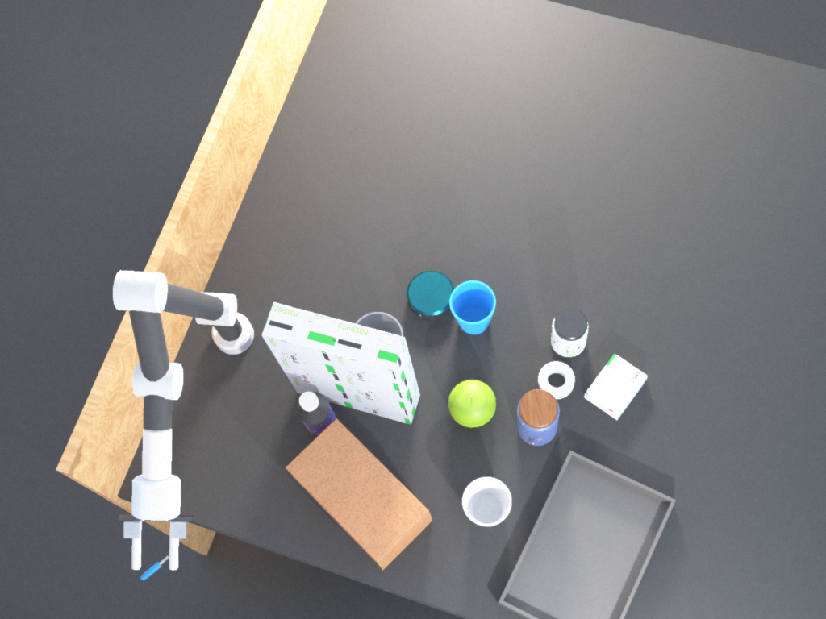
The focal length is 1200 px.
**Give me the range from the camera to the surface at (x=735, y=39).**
302 centimetres

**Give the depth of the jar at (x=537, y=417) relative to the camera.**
192 centimetres

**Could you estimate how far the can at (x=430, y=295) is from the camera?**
211 centimetres

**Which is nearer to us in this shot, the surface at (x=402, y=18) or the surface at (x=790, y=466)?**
The surface at (x=790, y=466)

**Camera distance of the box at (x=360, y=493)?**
194 centimetres

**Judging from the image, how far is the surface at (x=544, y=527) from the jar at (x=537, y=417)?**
20 centimetres

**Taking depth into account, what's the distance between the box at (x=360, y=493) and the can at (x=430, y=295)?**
38 centimetres

